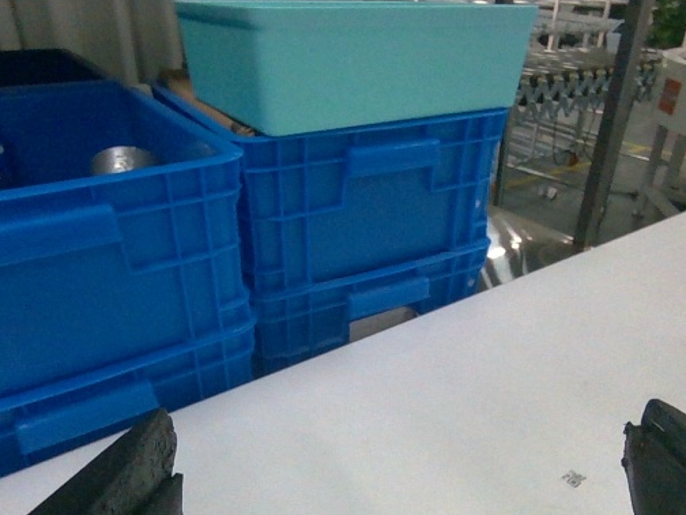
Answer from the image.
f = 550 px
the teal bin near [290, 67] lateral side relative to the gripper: left
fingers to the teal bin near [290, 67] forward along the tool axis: 41.9 cm
